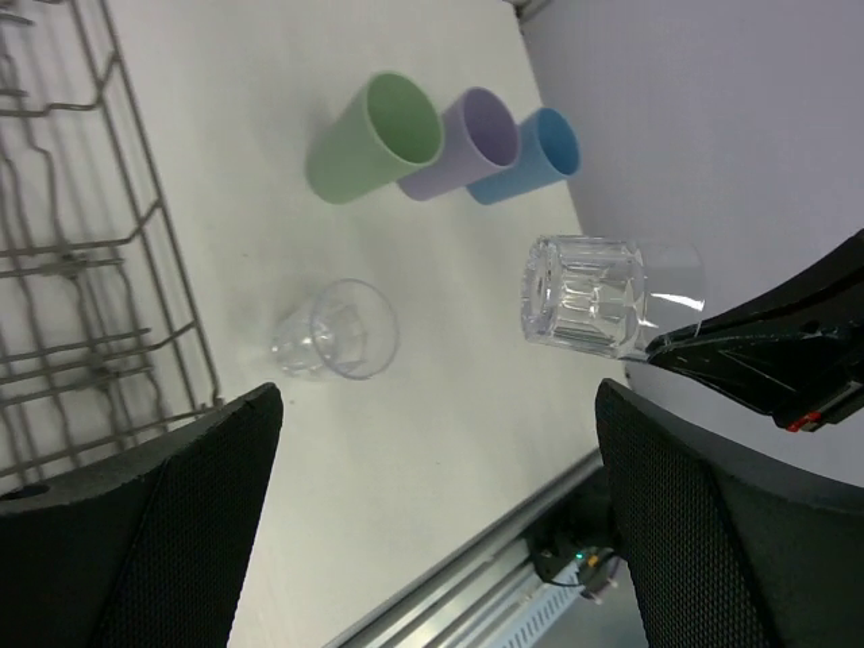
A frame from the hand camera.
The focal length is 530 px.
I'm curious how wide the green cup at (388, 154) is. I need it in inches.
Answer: My estimate is 2.9 inches.
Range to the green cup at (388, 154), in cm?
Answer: Close to 43.6 centimeters.
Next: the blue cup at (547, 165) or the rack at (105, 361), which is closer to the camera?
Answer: It looks like the rack is nearer.
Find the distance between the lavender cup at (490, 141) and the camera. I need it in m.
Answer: The depth is 0.576 meters.
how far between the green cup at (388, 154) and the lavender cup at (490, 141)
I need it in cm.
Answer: Estimated: 18.1 centimeters.
